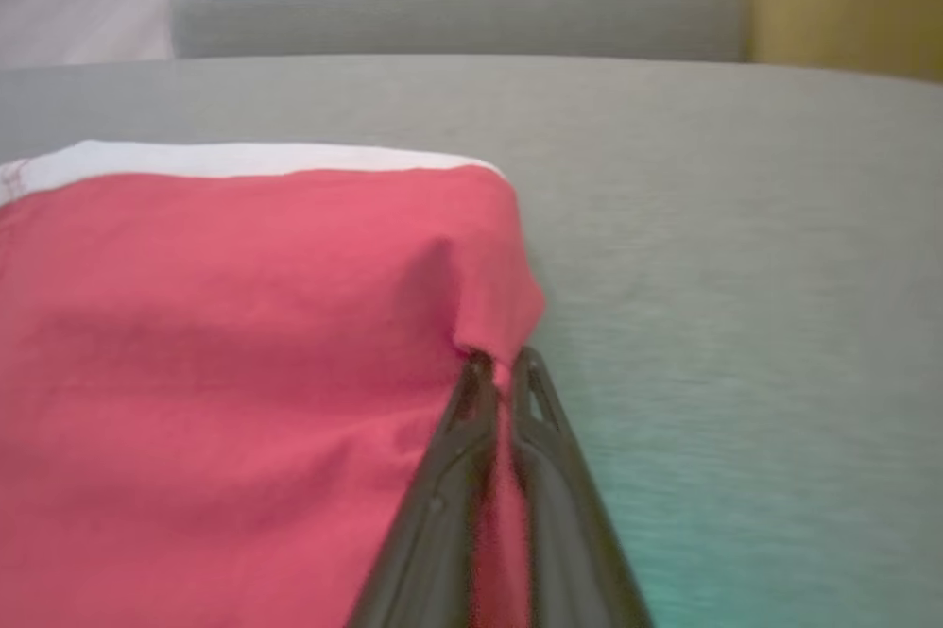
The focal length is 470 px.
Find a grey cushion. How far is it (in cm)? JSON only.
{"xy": [266, 1], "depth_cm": 41.2}
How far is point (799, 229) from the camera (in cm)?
19.5
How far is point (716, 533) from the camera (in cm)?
13.1
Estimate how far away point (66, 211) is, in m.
0.189
